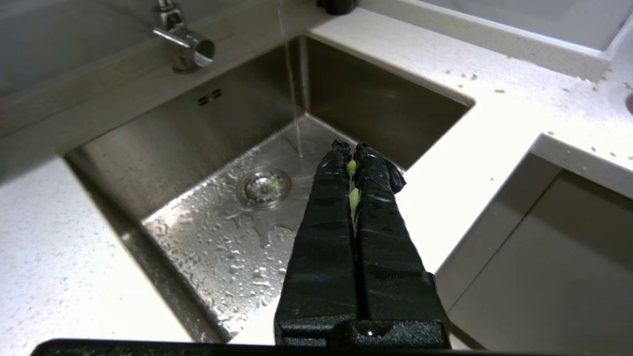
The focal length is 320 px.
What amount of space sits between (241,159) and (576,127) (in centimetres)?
60.1

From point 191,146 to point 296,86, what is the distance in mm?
281

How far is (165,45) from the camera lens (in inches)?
22.86

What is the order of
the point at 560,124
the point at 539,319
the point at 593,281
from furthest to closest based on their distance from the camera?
1. the point at 539,319
2. the point at 593,281
3. the point at 560,124

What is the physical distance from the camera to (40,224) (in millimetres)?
377

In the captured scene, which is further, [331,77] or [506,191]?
[331,77]

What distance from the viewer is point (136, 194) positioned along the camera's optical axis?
580mm

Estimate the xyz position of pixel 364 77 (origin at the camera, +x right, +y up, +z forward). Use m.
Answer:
(0.092, 0.210, 0.631)

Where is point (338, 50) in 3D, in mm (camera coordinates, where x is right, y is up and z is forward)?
(42, 267, 641)

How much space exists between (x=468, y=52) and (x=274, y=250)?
1.669 feet

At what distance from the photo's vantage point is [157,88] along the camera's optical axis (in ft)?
1.828

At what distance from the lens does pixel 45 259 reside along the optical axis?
1.136 ft

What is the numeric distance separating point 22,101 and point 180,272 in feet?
1.163

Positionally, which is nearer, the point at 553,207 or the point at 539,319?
the point at 553,207

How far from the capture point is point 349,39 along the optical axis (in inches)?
25.11

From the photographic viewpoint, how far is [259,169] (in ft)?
2.306

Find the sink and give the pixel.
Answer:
[222,218]

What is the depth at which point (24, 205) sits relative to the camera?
0.398 metres
